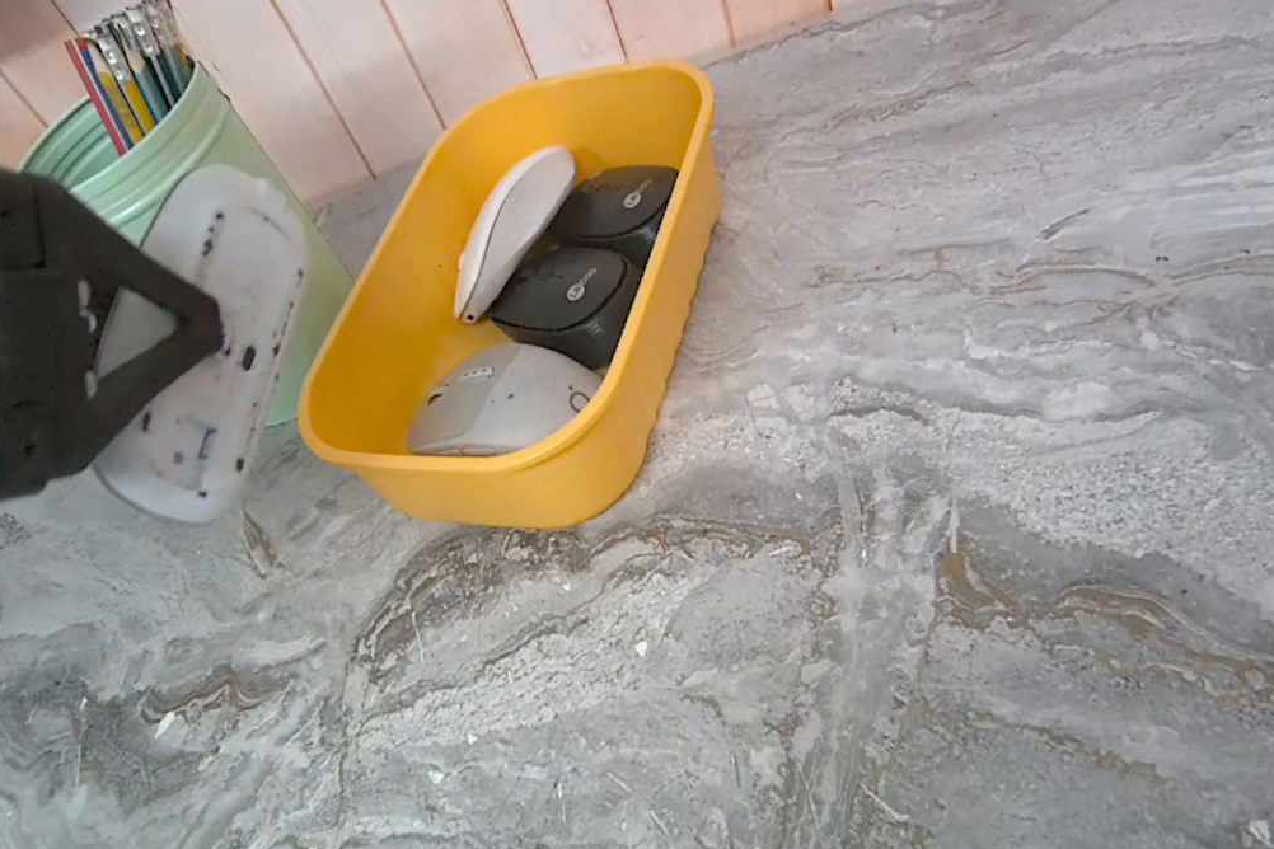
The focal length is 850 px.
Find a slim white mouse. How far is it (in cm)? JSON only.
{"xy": [519, 209], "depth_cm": 44.9}
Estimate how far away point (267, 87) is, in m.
0.592
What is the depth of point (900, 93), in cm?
46.9
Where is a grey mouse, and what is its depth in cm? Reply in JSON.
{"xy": [519, 389], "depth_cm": 38.3}
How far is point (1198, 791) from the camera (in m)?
0.251
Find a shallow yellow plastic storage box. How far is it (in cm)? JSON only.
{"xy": [630, 113], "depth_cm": 45.9}
